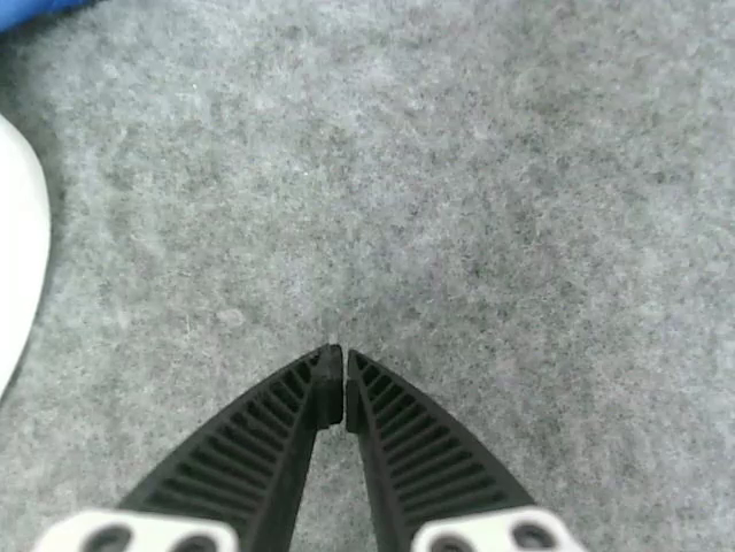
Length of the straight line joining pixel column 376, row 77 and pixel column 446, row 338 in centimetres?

7.4

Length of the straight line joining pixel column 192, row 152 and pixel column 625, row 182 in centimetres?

11.8

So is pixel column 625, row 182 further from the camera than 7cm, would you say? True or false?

True

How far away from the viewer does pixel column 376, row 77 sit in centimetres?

14.4

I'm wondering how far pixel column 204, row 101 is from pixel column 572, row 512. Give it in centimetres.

14.6

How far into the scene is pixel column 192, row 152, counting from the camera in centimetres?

14.1

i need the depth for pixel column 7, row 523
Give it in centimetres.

13.1

